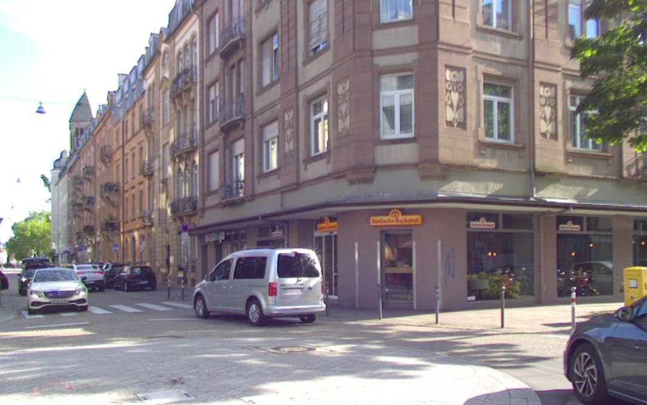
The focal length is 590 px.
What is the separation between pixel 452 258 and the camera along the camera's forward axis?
1778cm

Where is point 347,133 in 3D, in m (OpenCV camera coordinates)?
(0.73, -2.10, 19.03)

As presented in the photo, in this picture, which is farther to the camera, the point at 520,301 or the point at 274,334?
the point at 520,301

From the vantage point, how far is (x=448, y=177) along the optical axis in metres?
18.2

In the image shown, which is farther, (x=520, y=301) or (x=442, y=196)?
(x=520, y=301)

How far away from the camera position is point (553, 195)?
2023cm

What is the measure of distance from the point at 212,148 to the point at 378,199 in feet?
51.3

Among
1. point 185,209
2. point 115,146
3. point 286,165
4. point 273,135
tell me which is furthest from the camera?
point 115,146

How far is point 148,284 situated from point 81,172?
165 ft

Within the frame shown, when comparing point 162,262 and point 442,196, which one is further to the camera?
point 162,262

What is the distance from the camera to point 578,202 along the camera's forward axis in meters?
19.1

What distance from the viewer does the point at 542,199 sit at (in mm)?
19606

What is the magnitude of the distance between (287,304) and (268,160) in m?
13.3

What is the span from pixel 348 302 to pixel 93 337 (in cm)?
902

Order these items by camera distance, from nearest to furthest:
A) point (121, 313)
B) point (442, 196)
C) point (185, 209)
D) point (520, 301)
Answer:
point (442, 196) < point (121, 313) < point (520, 301) < point (185, 209)

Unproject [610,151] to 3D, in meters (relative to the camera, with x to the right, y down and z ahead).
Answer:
(10.02, -1.71, 21.83)

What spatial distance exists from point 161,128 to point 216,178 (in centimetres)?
1159

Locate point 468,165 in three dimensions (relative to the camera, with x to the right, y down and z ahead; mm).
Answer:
(4343, -1053, 18364)

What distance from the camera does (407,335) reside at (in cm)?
1183

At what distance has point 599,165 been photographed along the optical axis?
21490mm

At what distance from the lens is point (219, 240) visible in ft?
90.4

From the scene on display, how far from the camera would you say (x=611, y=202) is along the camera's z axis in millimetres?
21771

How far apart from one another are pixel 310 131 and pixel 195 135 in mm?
13337
